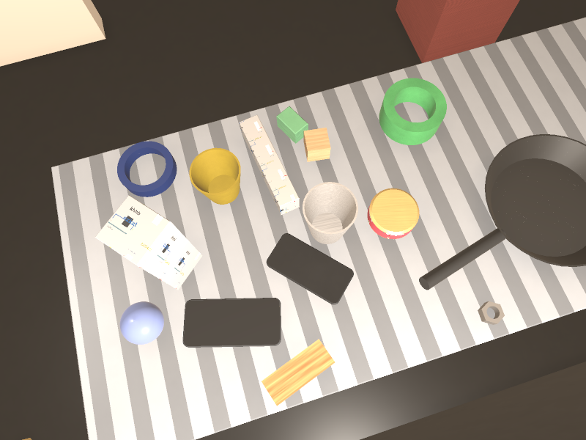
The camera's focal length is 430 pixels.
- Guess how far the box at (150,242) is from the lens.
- The camera is 55.7 cm from the box at (150,242).
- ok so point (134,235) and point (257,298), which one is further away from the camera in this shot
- point (257,298)
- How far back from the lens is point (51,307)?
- About 163.7 cm.
